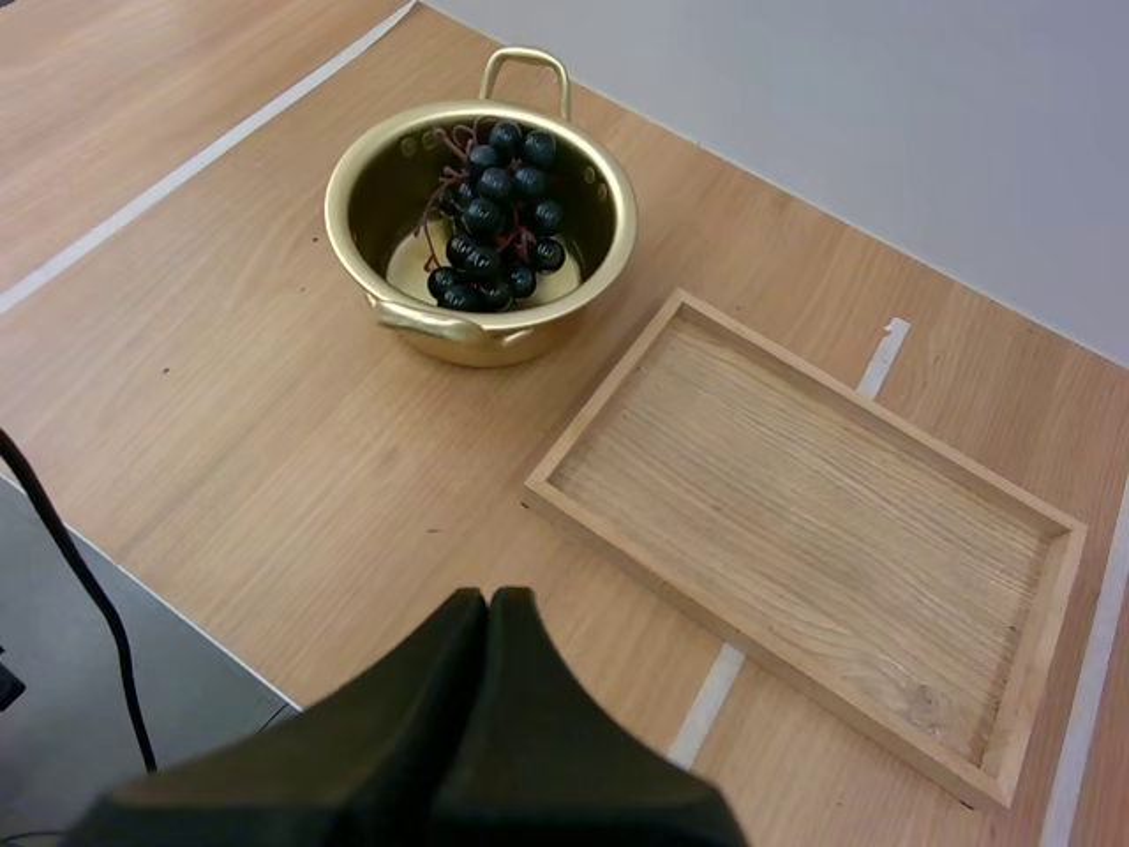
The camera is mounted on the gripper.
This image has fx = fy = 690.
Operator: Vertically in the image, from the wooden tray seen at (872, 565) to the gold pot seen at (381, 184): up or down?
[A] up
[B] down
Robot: [A]
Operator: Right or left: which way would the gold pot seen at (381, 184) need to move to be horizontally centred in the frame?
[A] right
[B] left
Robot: [A]
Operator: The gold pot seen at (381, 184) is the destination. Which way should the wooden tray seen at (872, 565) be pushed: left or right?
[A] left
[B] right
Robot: [A]
